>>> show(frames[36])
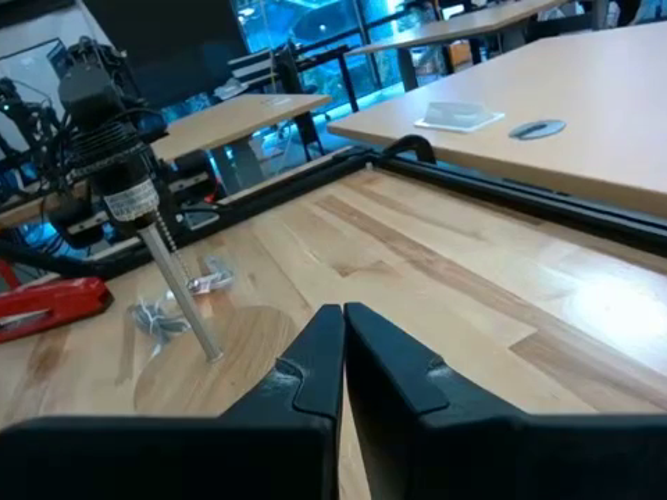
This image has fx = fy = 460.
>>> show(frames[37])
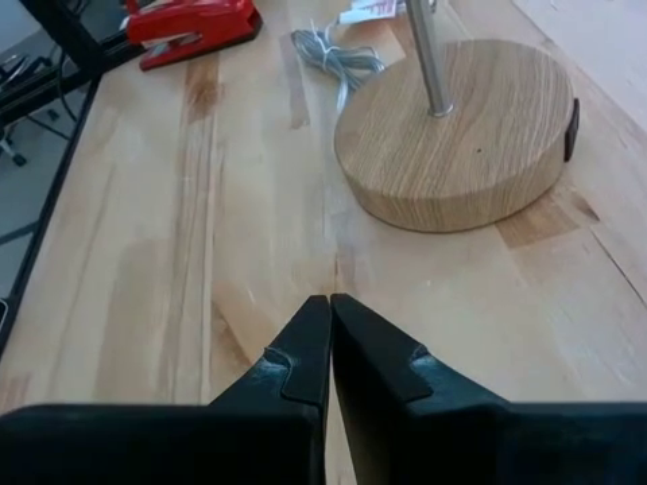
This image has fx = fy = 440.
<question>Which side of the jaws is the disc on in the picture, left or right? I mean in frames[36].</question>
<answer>left</answer>
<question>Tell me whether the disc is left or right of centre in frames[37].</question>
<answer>right</answer>
